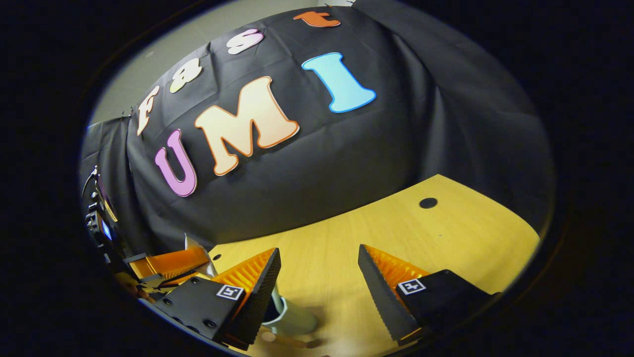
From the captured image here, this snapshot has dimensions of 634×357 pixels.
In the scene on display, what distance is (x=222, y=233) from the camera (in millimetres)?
640

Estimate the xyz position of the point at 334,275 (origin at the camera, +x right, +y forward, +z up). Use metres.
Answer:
(0.034, 0.274, -0.216)

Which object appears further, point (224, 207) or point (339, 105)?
point (224, 207)

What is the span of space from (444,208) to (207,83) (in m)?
1.014

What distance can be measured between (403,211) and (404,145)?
26.3 centimetres

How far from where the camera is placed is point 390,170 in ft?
1.656

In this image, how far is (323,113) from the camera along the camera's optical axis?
49.0cm

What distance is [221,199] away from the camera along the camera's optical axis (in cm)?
58.7

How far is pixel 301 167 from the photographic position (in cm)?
53.4

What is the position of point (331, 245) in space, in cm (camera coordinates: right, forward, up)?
(3.6, 38.9, -18.8)

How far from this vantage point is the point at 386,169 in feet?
1.657

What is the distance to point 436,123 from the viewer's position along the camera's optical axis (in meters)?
0.431

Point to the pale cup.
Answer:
[290, 317]

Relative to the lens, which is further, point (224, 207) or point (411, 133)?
point (224, 207)

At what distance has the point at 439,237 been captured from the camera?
222 mm

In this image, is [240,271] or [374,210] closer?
[240,271]

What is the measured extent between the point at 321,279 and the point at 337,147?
0.430 meters

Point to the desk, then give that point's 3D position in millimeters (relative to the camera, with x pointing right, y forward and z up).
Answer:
(446, 233), at (251, 219, -112)

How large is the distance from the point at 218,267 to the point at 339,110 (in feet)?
2.602
